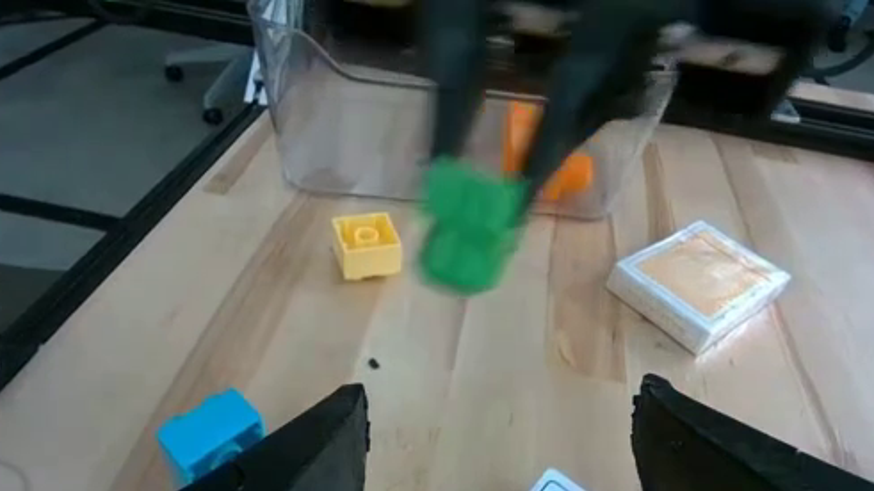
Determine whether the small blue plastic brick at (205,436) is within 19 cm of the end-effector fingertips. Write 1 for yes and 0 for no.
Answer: 1
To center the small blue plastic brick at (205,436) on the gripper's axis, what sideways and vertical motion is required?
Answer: left by 10.0 cm, then down by 5.8 cm
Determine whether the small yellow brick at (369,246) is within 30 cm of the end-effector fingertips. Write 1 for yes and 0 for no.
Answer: 1
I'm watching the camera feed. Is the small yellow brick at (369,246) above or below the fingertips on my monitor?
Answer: above
